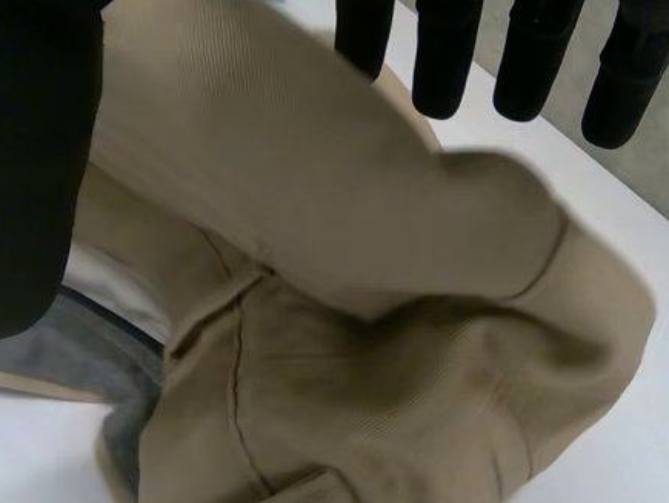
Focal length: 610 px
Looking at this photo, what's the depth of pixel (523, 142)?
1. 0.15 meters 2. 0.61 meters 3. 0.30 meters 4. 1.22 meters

2

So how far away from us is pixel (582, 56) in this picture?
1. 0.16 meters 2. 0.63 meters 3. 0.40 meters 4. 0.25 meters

2

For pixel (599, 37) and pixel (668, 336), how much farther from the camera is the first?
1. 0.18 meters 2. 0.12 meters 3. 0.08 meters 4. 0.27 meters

1

